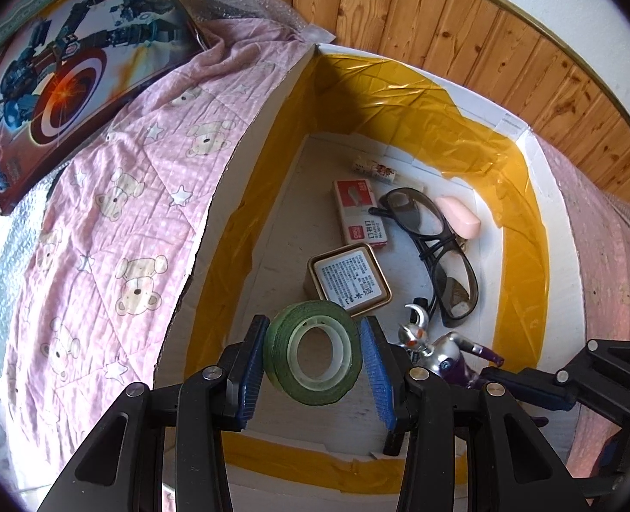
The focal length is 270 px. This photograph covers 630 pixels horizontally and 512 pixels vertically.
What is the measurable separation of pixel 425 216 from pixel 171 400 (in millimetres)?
266

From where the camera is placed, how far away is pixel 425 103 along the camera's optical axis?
0.21 meters

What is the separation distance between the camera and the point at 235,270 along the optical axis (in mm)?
166

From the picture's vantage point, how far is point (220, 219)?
123mm

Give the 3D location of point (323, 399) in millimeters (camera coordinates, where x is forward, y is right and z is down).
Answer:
(108, 4, 65)

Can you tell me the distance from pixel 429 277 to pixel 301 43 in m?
0.47

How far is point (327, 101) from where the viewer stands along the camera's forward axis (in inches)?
9.21

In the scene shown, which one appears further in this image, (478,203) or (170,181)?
(478,203)

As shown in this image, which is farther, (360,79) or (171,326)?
(360,79)

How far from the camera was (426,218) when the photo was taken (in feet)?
0.85

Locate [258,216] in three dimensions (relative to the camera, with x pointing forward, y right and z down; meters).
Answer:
(0.190, -0.041, -0.028)

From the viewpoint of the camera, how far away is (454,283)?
8.99 inches

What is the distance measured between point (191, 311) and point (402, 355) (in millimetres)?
92

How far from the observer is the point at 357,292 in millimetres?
170

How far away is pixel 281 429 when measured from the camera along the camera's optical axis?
0.17 m

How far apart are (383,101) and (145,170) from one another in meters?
0.27

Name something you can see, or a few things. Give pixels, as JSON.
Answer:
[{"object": "box", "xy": [557, 243]}, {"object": "tape roll", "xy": [312, 352]}]

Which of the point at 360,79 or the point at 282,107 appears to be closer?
the point at 282,107
